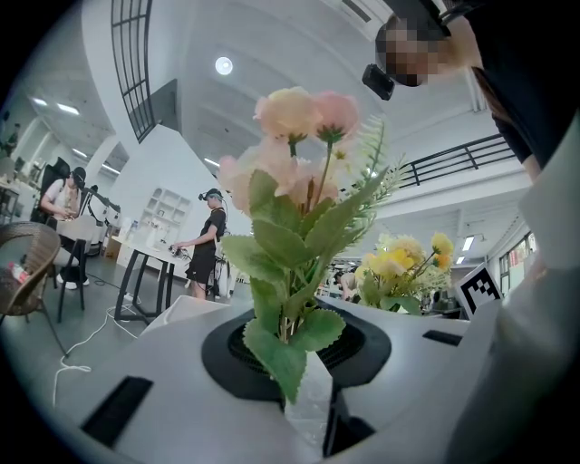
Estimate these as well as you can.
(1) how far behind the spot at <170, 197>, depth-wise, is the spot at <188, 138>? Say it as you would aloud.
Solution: one hundred ninety-one centimetres
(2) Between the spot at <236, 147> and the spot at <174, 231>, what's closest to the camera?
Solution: the spot at <174, 231>
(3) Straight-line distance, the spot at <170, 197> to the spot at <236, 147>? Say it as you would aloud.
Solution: four hundred thirty-eight centimetres
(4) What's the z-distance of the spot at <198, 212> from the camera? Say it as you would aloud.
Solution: two hundred ninety-four centimetres
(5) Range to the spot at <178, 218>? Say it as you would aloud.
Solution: two hundred sixty centimetres
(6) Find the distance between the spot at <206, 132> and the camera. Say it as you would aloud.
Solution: four hundred seventy-three centimetres
